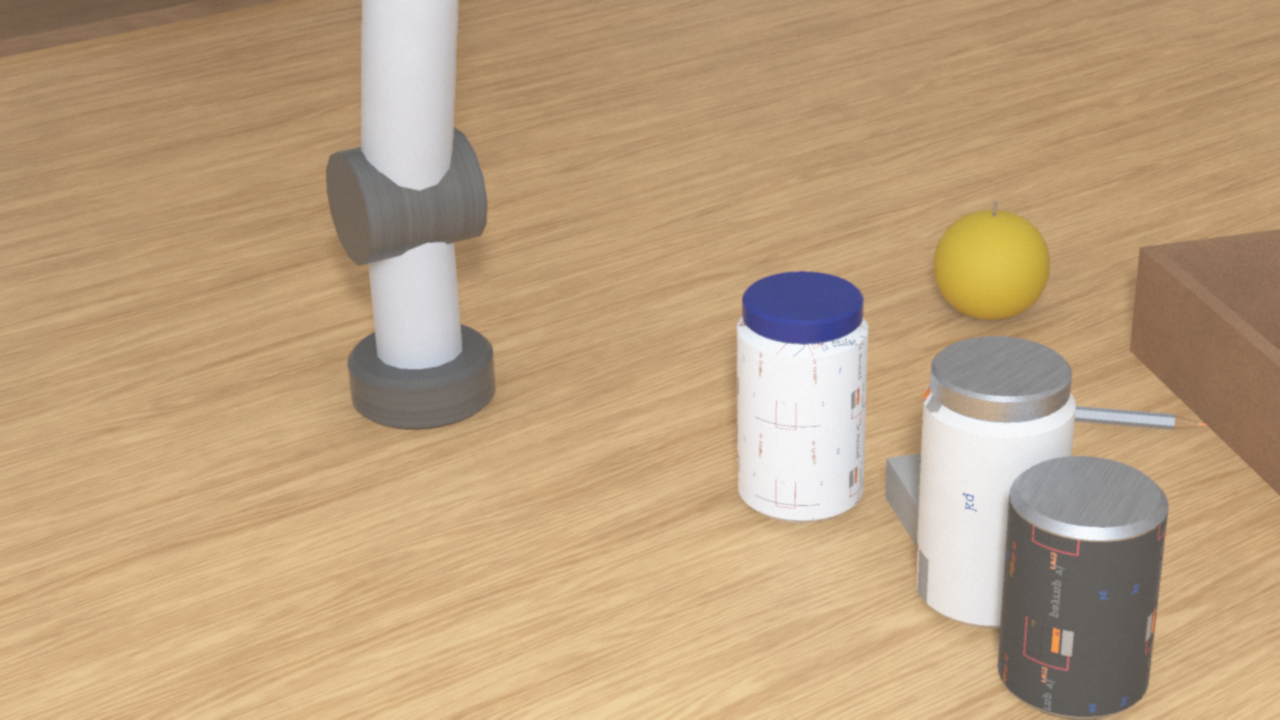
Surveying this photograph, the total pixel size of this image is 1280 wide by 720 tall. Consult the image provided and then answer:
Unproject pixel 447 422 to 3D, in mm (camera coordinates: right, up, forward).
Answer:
(-121, -39, 1222)

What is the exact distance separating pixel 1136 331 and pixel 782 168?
15.98 inches

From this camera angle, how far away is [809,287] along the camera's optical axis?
109.0 cm

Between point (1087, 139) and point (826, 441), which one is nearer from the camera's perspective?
point (826, 441)

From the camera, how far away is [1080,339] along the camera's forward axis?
4.297 ft

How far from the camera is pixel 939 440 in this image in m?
0.980

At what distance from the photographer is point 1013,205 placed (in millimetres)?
1517

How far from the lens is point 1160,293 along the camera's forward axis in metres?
1.239

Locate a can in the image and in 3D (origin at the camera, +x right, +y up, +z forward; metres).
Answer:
(1081, 586), at (0.206, -0.106, 0.909)

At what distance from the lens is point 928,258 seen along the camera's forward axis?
1433 mm

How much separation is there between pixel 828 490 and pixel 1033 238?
0.304 meters

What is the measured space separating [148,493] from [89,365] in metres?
0.187

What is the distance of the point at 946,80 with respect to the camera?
1779mm

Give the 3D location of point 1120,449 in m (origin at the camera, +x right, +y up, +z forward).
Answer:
(0.290, -0.054, 1.178)

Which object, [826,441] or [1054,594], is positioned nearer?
[1054,594]

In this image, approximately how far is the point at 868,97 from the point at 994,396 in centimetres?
83.0

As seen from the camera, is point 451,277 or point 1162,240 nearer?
point 451,277

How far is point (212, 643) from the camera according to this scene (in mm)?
1025
